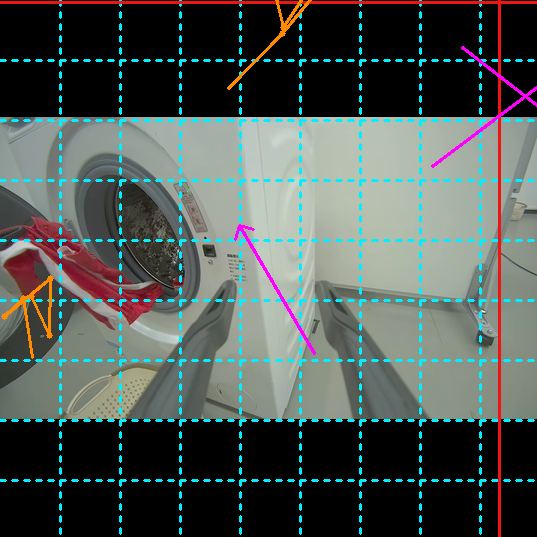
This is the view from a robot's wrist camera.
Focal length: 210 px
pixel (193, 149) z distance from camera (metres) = 0.251
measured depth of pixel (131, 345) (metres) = 0.568
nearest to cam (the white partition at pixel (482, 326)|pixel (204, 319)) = pixel (204, 319)
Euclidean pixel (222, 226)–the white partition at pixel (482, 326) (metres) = 0.887
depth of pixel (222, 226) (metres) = 0.285
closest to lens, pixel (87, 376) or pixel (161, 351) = pixel (161, 351)
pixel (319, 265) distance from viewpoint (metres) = 0.924
